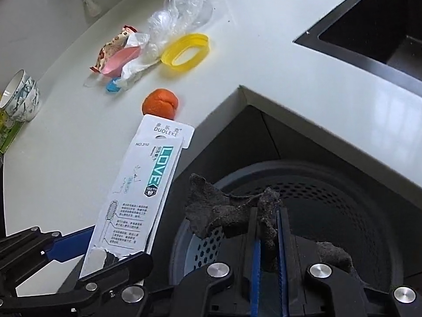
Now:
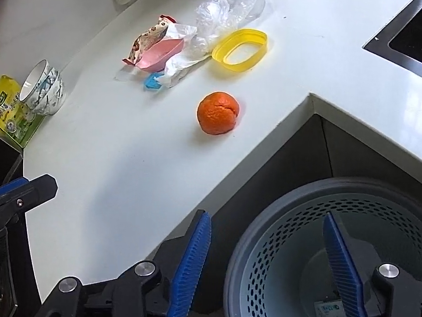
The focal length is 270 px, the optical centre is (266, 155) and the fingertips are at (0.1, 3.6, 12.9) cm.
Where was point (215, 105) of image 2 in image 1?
[155, 99]
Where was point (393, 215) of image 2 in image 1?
[329, 197]
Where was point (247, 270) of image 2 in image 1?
[191, 251]
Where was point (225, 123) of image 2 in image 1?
[164, 115]
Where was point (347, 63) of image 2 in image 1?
[278, 56]
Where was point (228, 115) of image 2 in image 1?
[167, 108]
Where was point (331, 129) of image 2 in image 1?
[268, 118]
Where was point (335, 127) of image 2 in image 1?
[269, 116]
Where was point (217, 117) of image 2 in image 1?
[157, 110]
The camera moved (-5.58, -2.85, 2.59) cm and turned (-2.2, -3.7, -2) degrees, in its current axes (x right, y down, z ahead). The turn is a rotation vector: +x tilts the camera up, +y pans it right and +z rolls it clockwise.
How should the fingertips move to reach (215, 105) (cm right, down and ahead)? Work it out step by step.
Same point in image 1: (155, 99)
Lens distortion: too large to triangulate
Estimated depth ≈ 27.3 cm
Right of the camera ≈ -5.3 cm
Down from the camera ≈ -5.2 cm
From the fingertips = (right, down, depth) - fingertips = (-5.3, -5.2, 27.3) - (0.1, 3.6, 12.9) = (-5.4, -8.8, 14.4) cm
Between the fingers? no
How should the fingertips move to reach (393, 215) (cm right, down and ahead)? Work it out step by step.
Same point in image 1: (329, 197)
Lens distortion: too large to triangulate
Estimated depth ≈ 30.6 cm
Right of the camera ≈ 15.9 cm
Down from the camera ≈ 7.5 cm
From the fingertips = (right, down, depth) - fingertips = (15.9, 7.5, 30.6) - (0.1, 3.6, 12.9) = (15.8, 3.9, 17.7) cm
Between the fingers? no
